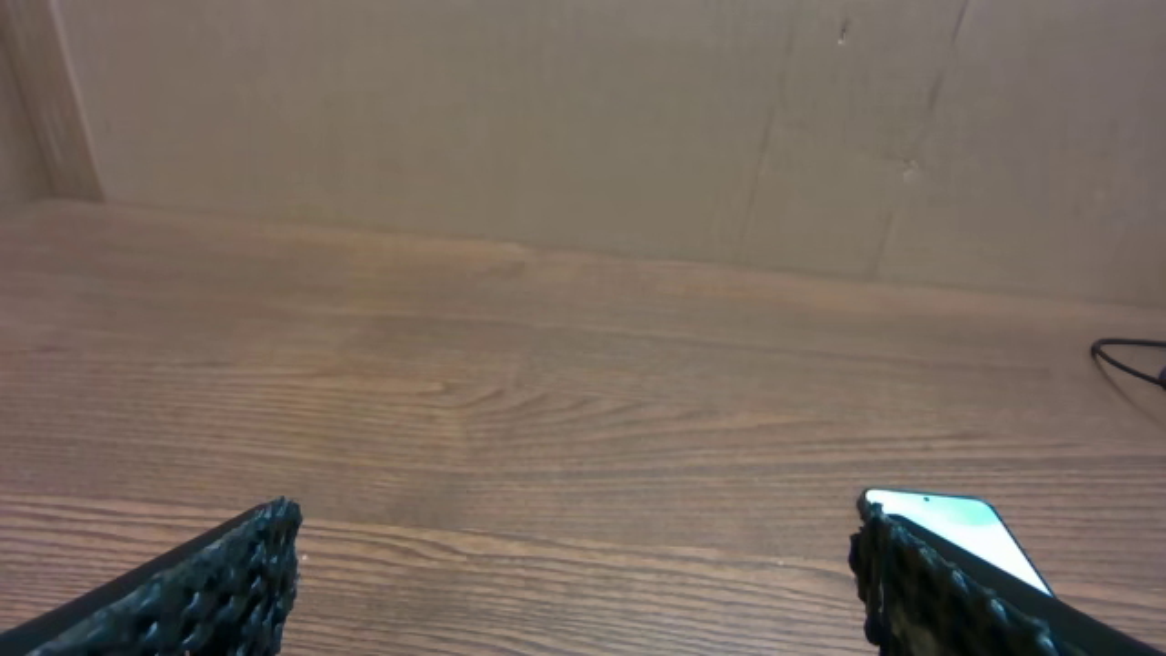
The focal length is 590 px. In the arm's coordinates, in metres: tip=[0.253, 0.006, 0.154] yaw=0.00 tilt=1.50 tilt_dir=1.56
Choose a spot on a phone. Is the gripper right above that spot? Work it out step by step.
Phone: pixel (961, 518)
Going straight down, the gripper lands: below the image
Offset right in the image ~ 0.225 m
Offset up in the image ~ 0.159 m
Image right, in the arm's axes = (cos(yaw), sin(yaw)) = (cos(0.00), sin(0.00)) = (1.000, 0.000)
Image up, in the arm's axes = (-sin(yaw), cos(yaw)) = (0.000, 1.000)
Move = offset right * image right + offset up * image up = 0.225 * (1.000, 0.000) + 0.159 * (0.000, 1.000) = (0.225, 0.159) m
Target = tip + move = (0.253, 0.006) + (0.225, 0.159) = (0.478, 0.165) m
Distance to move = sqrt(0.225**2 + 0.159**2) = 0.276 m
Lined up (within 0.02 m)? 0.276 >= 0.02, so no
